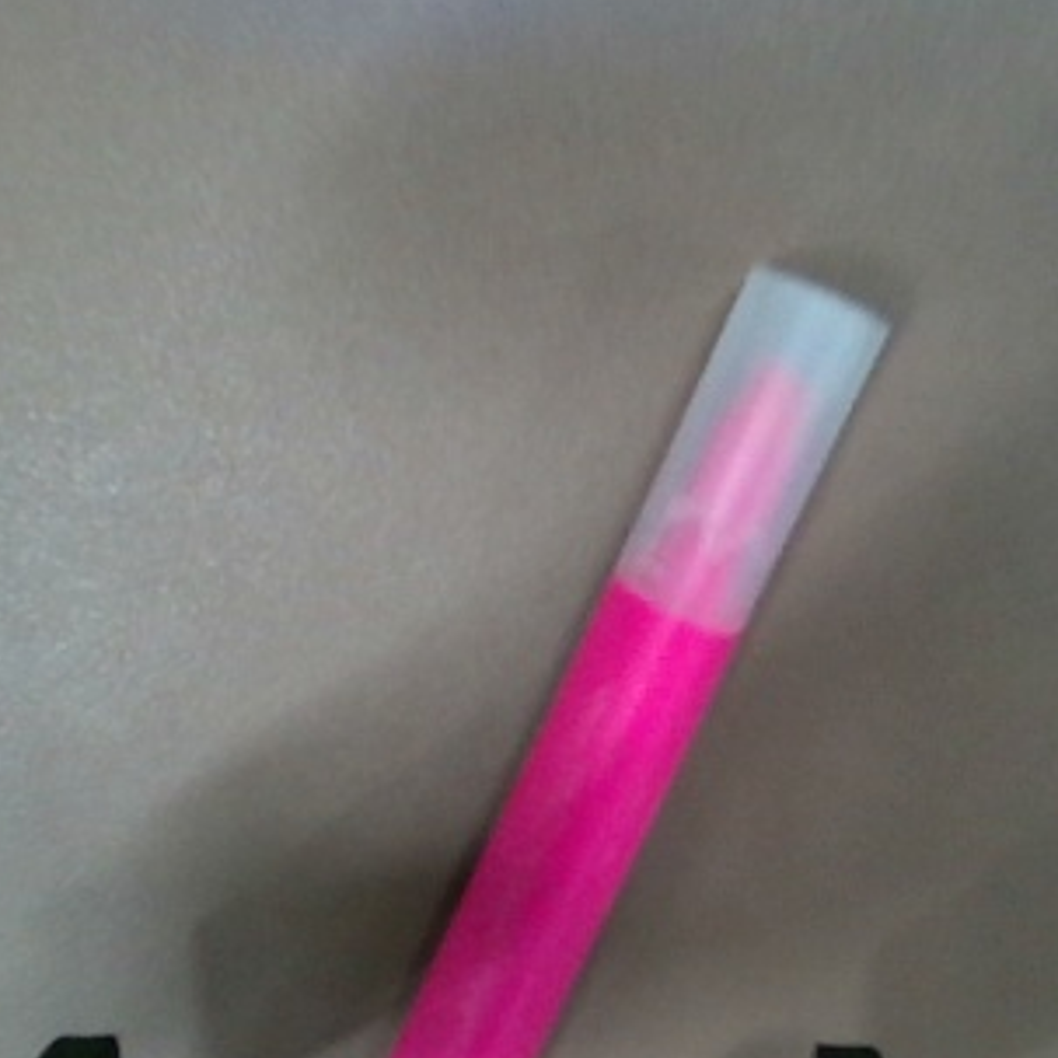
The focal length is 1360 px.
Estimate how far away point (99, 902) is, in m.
0.17
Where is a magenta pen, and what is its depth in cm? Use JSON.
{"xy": [574, 843], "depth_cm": 15.4}
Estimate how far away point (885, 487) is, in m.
0.15
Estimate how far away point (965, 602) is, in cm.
15.5
